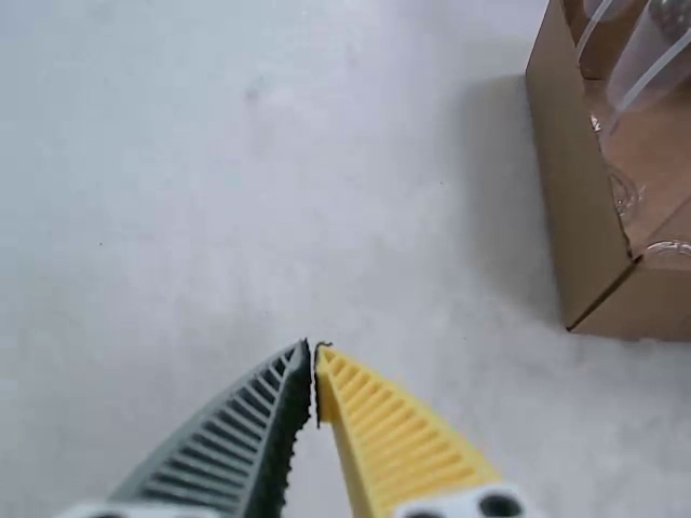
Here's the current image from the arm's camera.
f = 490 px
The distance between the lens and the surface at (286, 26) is 28 cm.
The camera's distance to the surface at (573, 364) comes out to 18 cm.
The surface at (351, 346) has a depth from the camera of 18 cm.
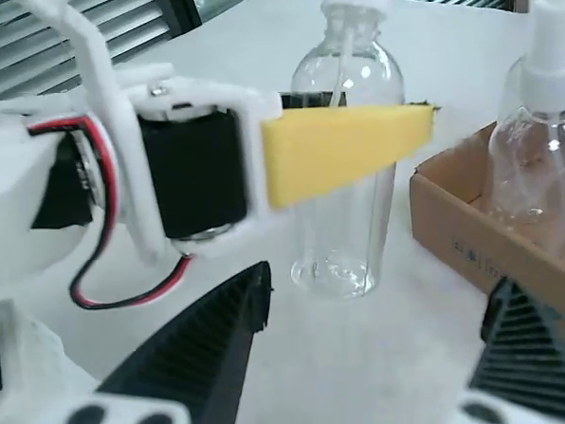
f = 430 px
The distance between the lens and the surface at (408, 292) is 25 cm.
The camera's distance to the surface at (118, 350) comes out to 26 cm.
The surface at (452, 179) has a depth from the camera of 25 cm.
